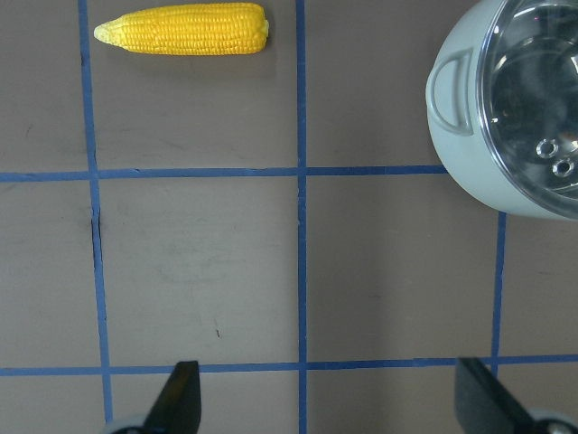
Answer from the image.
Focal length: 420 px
Input: To centre the corn in the photo, should the corn be slid right or left, as seen from the camera?
Output: right
Input: If the gripper visits the corn and then comes home, is the homeward part of the trip rightward as seen from the wrist camera?
Output: yes
Input: If a hook dragged the pot near (469, 153) horizontally until it lined up with the picture's centre, would it move right or left?
Output: left
